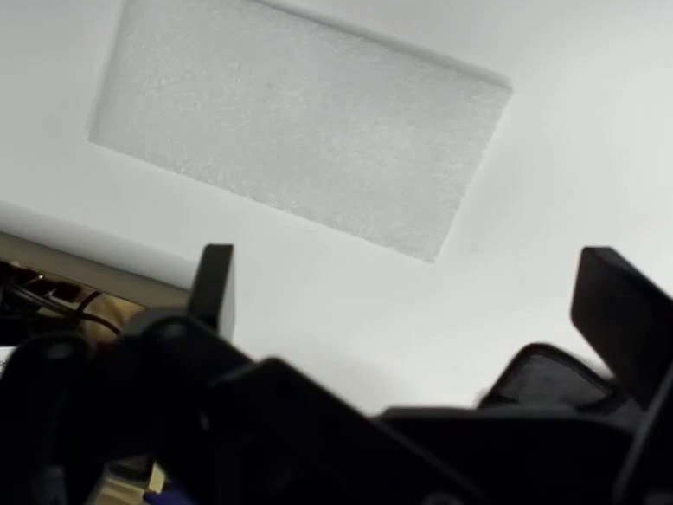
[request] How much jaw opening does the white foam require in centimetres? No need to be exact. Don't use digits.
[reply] twelve centimetres
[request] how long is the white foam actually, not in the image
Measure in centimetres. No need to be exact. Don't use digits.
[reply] twenty-three centimetres
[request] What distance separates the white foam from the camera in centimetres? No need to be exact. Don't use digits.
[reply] thirty-nine centimetres
